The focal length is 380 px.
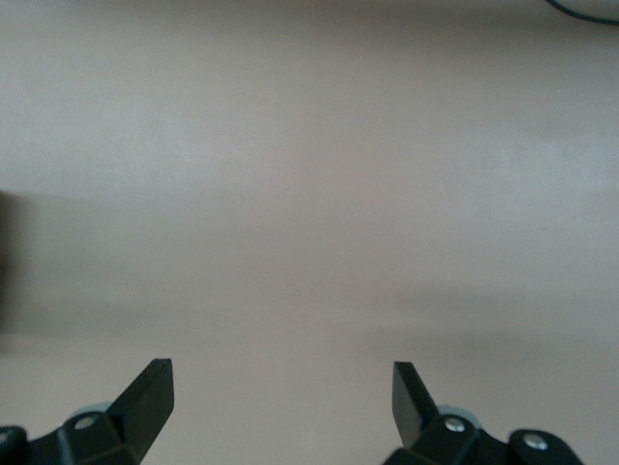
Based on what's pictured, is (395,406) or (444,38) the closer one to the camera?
(395,406)

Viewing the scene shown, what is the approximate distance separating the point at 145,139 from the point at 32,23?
0.234 meters

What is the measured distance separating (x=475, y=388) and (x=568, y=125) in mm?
418

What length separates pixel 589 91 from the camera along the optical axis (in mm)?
542

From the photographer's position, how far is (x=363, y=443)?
58.0 centimetres

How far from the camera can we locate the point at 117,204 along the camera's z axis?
569 mm

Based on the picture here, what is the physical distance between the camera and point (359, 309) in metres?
0.570

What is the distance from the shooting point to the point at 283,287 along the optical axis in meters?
0.571

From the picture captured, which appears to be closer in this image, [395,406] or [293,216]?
[395,406]

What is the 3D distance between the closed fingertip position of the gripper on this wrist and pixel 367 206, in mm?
420

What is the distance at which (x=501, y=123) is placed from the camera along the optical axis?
54.8cm

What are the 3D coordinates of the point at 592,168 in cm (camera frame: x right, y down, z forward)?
(41.6, -9.8, 54.9)

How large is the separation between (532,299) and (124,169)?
65.0cm

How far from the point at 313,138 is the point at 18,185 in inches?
18.07

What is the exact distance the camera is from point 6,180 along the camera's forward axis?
569 mm

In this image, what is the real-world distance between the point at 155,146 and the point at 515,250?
0.563 metres

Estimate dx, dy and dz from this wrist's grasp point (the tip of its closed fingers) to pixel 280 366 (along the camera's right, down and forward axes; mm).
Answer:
(-37, 145, 413)

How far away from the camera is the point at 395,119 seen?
551 mm

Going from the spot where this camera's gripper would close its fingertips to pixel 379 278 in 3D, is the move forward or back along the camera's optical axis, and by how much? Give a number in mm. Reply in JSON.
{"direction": "forward", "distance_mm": 404}

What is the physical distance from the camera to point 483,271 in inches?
22.19

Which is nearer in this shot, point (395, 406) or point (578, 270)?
point (395, 406)

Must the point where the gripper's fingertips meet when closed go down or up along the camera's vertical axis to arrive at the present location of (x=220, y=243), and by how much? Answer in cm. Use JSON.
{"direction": "up", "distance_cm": 4.5}

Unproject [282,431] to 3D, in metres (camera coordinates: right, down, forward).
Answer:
(-0.046, 0.309, 0.583)

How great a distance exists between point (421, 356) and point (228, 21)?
57.7 centimetres

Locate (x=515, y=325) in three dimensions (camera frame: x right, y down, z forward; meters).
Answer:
(0.310, 0.140, 0.568)
